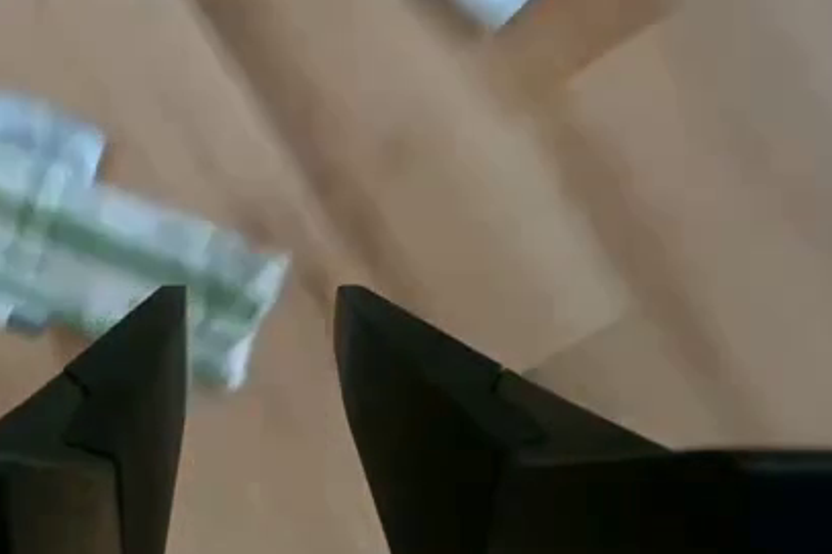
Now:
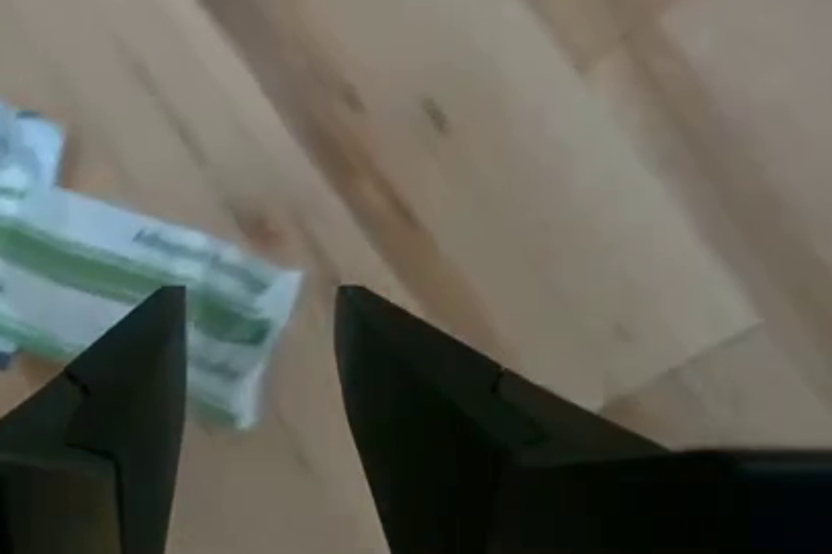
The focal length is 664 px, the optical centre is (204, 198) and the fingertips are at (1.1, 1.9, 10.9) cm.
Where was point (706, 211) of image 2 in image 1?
[597, 228]
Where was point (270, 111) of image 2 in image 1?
[274, 135]
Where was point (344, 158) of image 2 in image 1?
[327, 175]
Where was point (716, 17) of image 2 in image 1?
[602, 87]
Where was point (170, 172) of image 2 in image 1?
[189, 177]
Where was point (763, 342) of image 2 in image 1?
[640, 326]
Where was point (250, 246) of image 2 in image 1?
[248, 239]
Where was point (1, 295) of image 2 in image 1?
[38, 273]
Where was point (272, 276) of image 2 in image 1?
[265, 263]
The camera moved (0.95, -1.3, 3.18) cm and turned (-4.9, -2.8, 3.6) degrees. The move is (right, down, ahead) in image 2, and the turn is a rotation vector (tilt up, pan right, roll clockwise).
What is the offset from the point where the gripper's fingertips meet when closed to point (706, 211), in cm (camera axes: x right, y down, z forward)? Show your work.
Same point in image 1: (597, 228)
Lens distortion: small
With the camera's turn undone = (597, 228) rotated by (4.9, 2.8, -3.6) degrees = (642, 145)
Disparity in y = 145 − 211 = -66 px
Pixels from centre = 145 − 198 = -53 px
Depth = (focal length × move down − pixels from centre × move ahead) / disparity = (664 × (-1.3) − (-53) × 3.18) / (-66) = (-863.2 − (-168.54)) / (-66) = -694.66 / (-66) = 10.5 cm
Right of the camera = (x − centre x) × depth / focal length = (706 − 204) × 10.5 / 664 = 7.9 cm
Down from the camera = (y − centre y) × depth / focal length = (211 − 198) × 10.5 / 664 = 0.2 cm
Offset = (right, down, depth) − fingertips = (7.9, 0.2, 10.5) − (1.1, 1.9, 10.9) = (6.8, -1.7, -0.4) cm
If I closed now, would that point be between the fingertips? no
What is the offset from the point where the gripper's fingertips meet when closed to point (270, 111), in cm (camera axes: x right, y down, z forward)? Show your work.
Same point in image 1: (274, 135)
Lens distortion: small
With the camera's turn undone = (274, 135) rotated by (4.9, 2.8, -3.6) degrees = (302, 71)
Disparity in y = 71 − 111 = -40 px
Pixels from centre = 71 − 198 = -127 px
Depth = (focal length × move down − pixels from centre × move ahead) / disparity = (664 × (-1.3) − (-127) × 3.18) / (-40) = (-863.2 − (-403.86)) / (-40) = -459.34 / (-40) = 11.5 cm
Right of the camera = (x − centre x) × depth / focal length = (270 − 204) × 11.5 / 664 = 1.1 cm
Down from the camera = (y − centre y) × depth / focal length = (111 − 198) × 11.5 / 664 = -1.5 cm
Offset = (right, down, depth) − fingertips = (1.1, -1.5, 11.5) − (1.1, 1.9, 10.9) = (0.0, -3.4, 0.6) cm
If I closed now, would that point be between the fingertips? no
